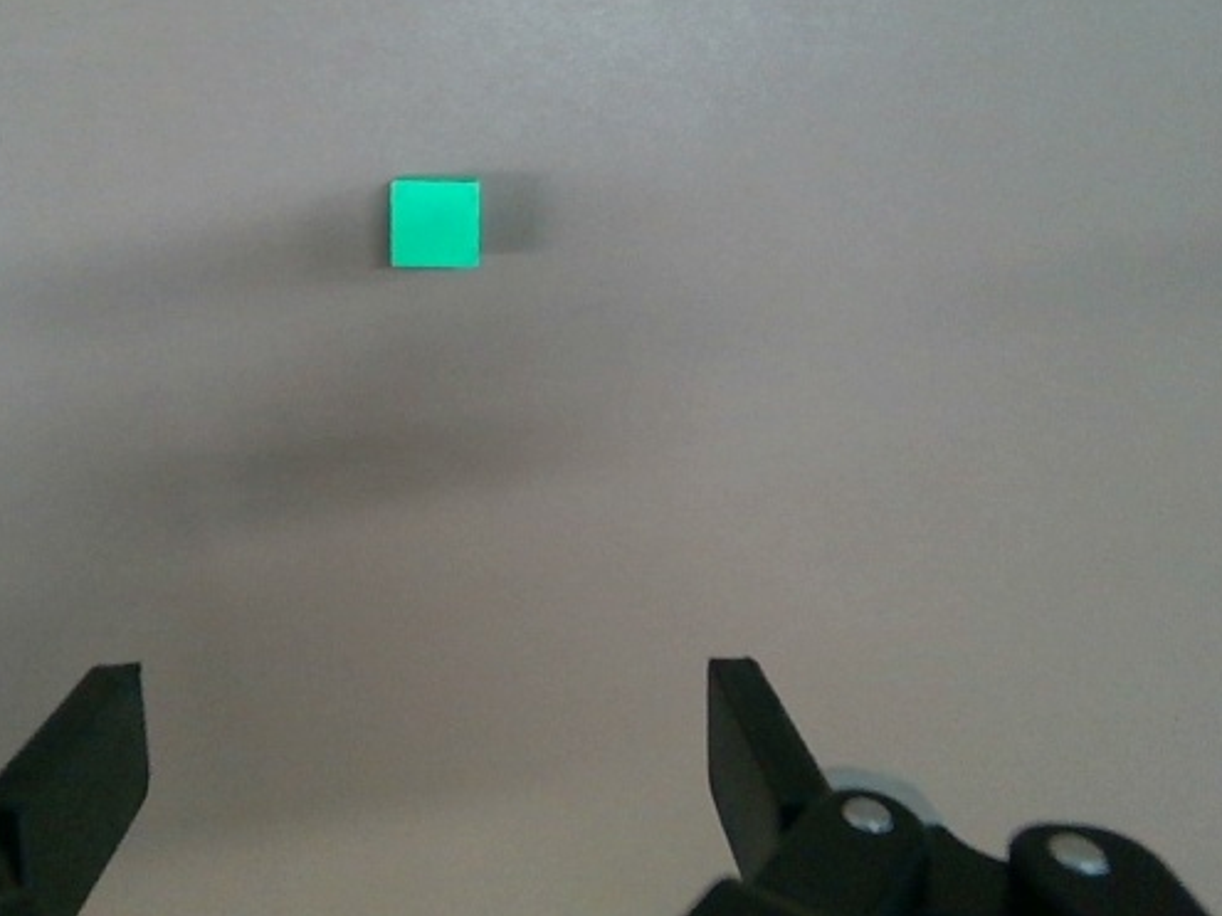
Q1. I'd like to know the width of the green cube.
A) 11 centimeters
B) 4 centimeters
C) 6 centimeters
A1. B) 4 centimeters

